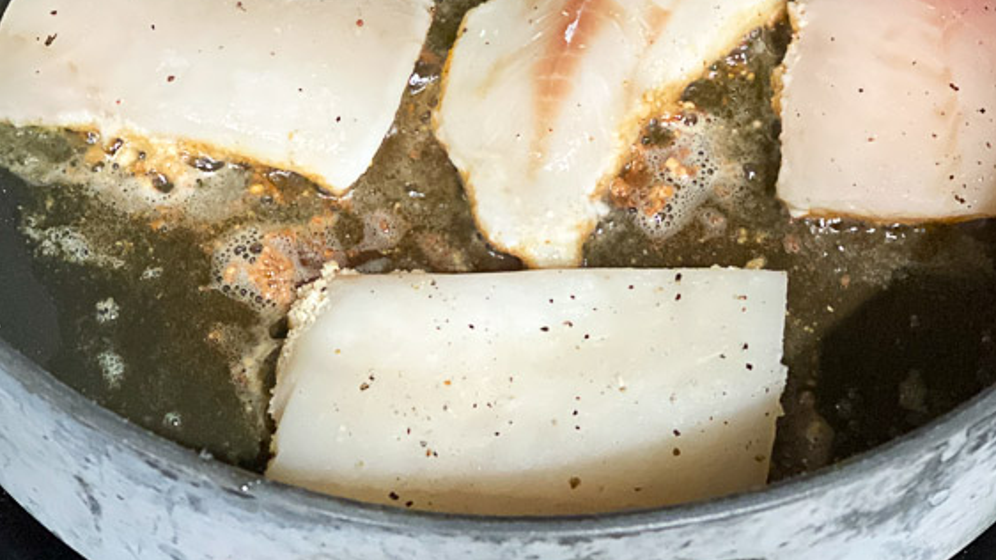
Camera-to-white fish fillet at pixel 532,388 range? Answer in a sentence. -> In this image, the depth of the white fish fillet at pixel 532,388 is roughly 59.1 cm.
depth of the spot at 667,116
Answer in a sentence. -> From the viewpoint of this photo, the spot at 667,116 is 65.9 cm away.
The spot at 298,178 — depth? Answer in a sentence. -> As far as I can tell, the spot at 298,178 is 64.8 cm from the camera.
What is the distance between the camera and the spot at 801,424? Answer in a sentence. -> Relative to the camera, the spot at 801,424 sits at a depth of 60.6 cm.
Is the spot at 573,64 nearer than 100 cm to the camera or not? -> Yep.
